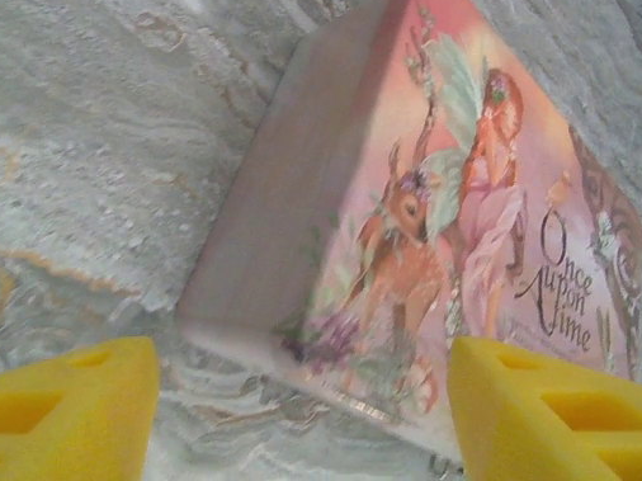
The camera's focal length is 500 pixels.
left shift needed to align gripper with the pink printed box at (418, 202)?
no
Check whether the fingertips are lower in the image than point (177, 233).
yes
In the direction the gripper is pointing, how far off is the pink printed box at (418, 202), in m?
approx. 0.093m
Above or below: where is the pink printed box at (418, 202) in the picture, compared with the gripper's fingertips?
above
